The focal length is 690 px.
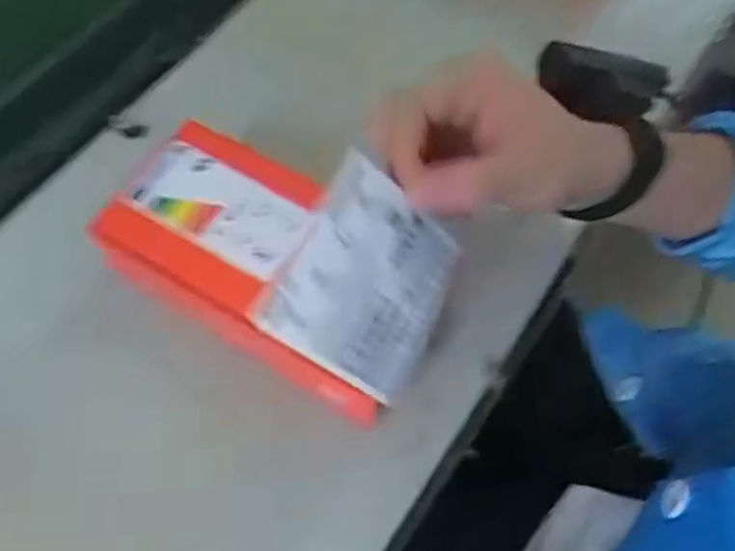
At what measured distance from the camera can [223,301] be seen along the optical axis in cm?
36.2

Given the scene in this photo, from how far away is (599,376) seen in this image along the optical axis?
526 millimetres

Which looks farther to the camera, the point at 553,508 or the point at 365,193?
the point at 553,508

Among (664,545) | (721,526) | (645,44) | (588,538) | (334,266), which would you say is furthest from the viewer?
(645,44)

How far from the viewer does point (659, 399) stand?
50.1cm

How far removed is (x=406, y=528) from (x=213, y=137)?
24.3 cm

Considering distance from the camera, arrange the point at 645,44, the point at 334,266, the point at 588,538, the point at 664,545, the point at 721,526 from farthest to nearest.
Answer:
the point at 645,44 → the point at 588,538 → the point at 664,545 → the point at 721,526 → the point at 334,266

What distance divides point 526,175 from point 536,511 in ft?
0.919

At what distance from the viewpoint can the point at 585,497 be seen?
0.469m

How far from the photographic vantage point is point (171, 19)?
0.565 meters

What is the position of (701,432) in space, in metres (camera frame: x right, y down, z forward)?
(0.228, 0.107, 0.471)

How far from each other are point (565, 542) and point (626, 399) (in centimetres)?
11.4

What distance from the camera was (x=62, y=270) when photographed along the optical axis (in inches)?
15.47

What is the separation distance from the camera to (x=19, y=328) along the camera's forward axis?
0.390 meters

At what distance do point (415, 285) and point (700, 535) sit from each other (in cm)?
18.9

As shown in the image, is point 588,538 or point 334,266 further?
point 588,538

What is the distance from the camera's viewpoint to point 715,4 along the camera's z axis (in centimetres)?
53.7

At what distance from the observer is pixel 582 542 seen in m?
0.457

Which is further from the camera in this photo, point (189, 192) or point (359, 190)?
point (189, 192)

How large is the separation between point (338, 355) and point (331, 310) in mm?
19

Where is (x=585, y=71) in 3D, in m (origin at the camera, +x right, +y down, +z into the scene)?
(0.114, -0.107, 0.364)

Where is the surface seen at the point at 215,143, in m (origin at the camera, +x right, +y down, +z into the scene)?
(-0.088, -0.077, 0.400)

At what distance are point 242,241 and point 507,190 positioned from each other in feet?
0.481
